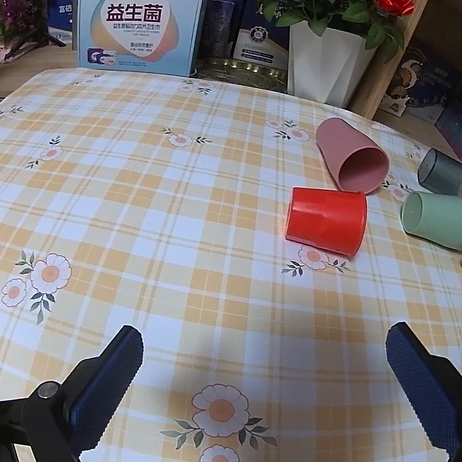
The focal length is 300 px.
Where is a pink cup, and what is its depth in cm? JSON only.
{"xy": [358, 166], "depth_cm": 38.4}
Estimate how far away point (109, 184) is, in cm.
28.2
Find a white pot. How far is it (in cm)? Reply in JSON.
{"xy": [328, 65], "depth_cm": 45.4}
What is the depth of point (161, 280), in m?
0.232
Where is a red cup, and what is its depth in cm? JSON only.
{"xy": [328, 220], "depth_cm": 25.7}
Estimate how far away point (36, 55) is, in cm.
54.2
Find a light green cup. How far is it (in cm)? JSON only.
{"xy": [451, 222], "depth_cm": 31.5}
